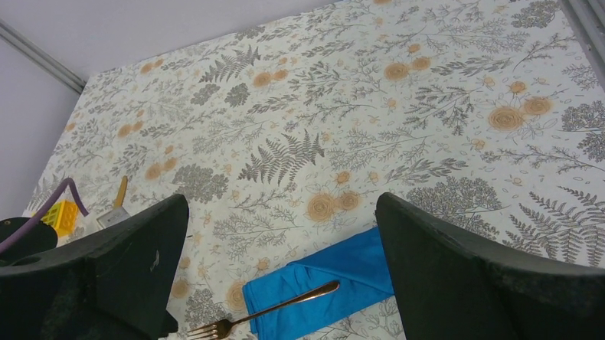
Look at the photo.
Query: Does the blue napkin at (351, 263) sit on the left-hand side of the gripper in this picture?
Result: nope
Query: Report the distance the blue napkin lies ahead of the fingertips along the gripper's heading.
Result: 3.3 in
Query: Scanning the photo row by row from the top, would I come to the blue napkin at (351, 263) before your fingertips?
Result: nope
